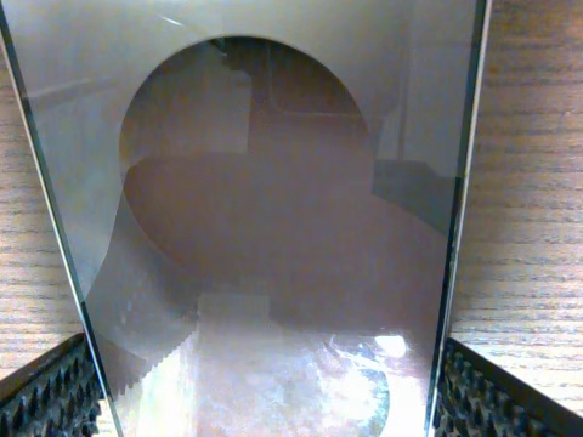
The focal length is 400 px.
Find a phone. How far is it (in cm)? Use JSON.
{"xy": [250, 128], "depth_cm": 7.7}
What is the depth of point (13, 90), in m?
0.075
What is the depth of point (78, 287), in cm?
9.1
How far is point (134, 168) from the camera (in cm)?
8.0
